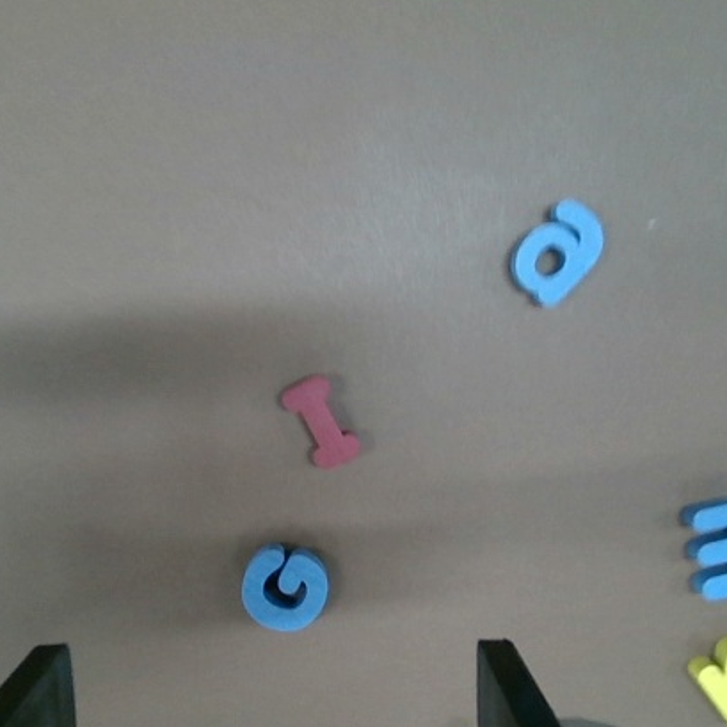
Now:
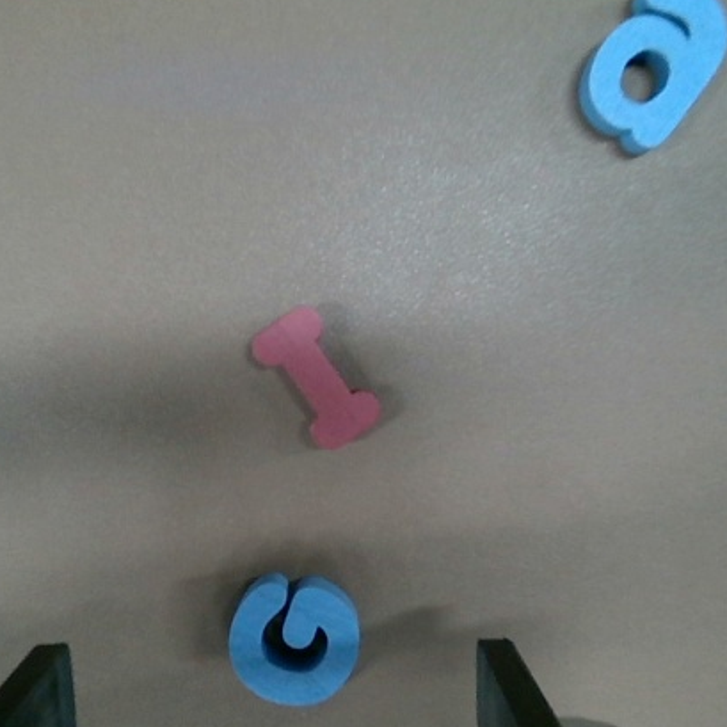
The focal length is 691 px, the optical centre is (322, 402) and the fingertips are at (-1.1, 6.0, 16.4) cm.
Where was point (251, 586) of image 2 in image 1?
[260, 549]
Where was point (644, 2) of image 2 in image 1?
[554, 215]
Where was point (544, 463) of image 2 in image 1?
[461, 491]
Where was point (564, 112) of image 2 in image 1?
[499, 272]
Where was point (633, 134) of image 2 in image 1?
[539, 294]
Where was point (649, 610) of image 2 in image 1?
[516, 592]
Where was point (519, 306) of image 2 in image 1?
[458, 389]
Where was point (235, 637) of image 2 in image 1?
[246, 582]
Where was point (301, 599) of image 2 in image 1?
[292, 562]
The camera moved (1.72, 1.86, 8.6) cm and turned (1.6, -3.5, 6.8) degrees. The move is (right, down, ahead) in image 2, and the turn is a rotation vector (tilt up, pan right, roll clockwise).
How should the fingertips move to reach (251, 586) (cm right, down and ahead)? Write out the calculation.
Match in image 1: (260, 549)
Lens distortion: small
Without the rotation = (260, 549) rotated by (-1.6, 3.5, -6.8) degrees = (321, 573)
Shift in x = 321 - 251 = 70 px
Pixels from centre = 321 - 322 = -1 px
Depth = (focal length * move right - pixels from centre * move ahead) / shift = (691 * 1.72 - (-1) * 8.6) / 70 = (1188.52 - (-8.6)) / 70 = 1197.12 / 70 = 17.1 cm
Right of the camera = (x - centre x) * depth / focal length = (251 - 322) * 17.1 / 691 = -1.8 cm
Down from the camera = (y - centre y) * depth / focal length = (586 - 402) * 17.1 / 691 = 4.6 cm
From the fingertips = (right, down, depth) - fingertips = (-1.8, 4.6, 17.1) - (-1.1, 6.0, 16.4) = (-0.7, -1.4, 0.7) cm
Between the fingers? maybe
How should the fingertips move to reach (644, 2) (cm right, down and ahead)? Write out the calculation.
Match in image 1: (554, 215)
Lens distortion: small
Without the rotation = (554, 215) rotated by (-1.6, 3.5, -6.8) degrees = (577, 203)
Shift in y = 203 - 2 = 201 px
Pixels from centre = 203 - 402 = -199 px
Depth = (focal length * move down - pixels from centre * move ahead) / shift = (691 * 1.86 - (-199) * 8.6) / 201 = (1285.26 - (-1711.4)) / 201 = 2996.66 / 201 = 14.9 cm
Right of the camera ~ 7.0 cm
Down from the camera ~ -8.8 cm
From the fingertips = (right, down, depth) - fingertips = (7.0, -8.8, 14.9) - (-1.1, 6.0, 16.4) = (8.1, -14.8, -1.5) cm
Between the fingers? no
